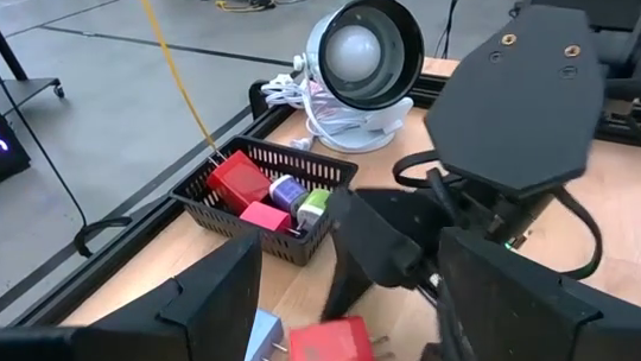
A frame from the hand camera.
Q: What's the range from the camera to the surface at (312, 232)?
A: approx. 32.6 centimetres
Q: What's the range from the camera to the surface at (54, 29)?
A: approx. 411.1 centimetres
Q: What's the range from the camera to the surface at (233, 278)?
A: approx. 8.0 centimetres
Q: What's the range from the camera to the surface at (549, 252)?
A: approx. 34.3 centimetres
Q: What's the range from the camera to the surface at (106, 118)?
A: approx. 245.9 centimetres
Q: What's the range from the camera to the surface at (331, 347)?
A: approx. 26.5 centimetres
